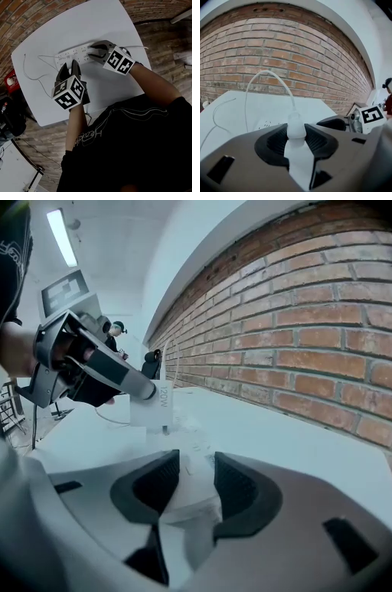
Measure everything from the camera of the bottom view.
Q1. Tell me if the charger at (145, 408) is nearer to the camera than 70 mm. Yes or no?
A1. No.

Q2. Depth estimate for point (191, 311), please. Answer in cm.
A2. About 66.4 cm.

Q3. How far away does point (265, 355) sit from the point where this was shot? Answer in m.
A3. About 0.318 m.

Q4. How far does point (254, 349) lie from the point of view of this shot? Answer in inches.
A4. About 13.7 in.

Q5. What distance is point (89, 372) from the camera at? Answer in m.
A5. About 0.089 m.

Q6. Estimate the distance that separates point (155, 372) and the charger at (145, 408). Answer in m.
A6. About 1.324 m.

